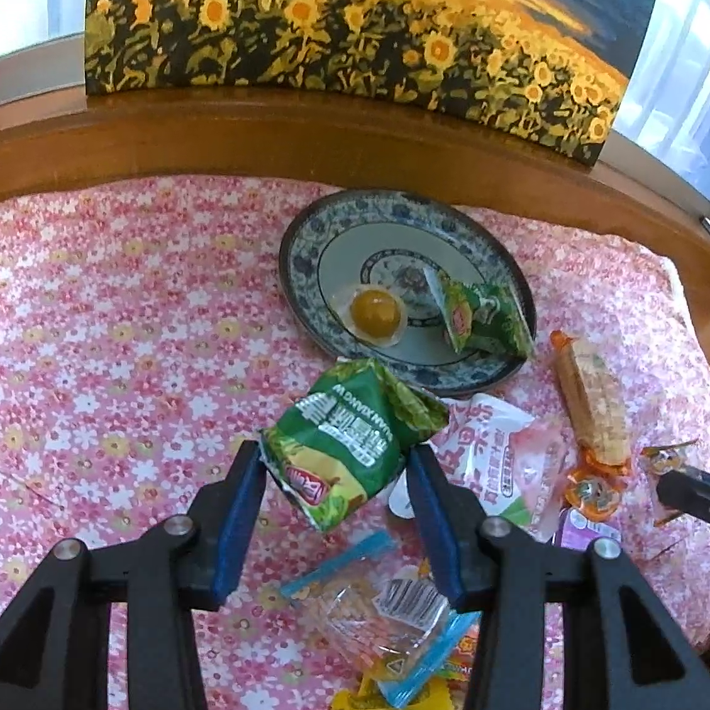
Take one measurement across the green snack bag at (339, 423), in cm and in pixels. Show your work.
Real size ≈ 3.5 cm
Opposite edges: (310, 391), (393, 480)
Size in pixels = √((393 − 310)² + (480 − 391)²) = 122 px
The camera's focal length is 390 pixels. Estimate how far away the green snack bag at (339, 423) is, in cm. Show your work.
Distance = focal length × real size / size in pixels = 390 × 3.5 / 122 = 11.2 cm
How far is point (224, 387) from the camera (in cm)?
18.4
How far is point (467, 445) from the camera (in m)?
0.158
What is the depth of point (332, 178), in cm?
27.0
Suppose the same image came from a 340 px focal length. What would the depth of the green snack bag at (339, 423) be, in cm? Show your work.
Distance = focal length × real size / size in pixels = 340 × 3.5 / 122 = 9.8 cm
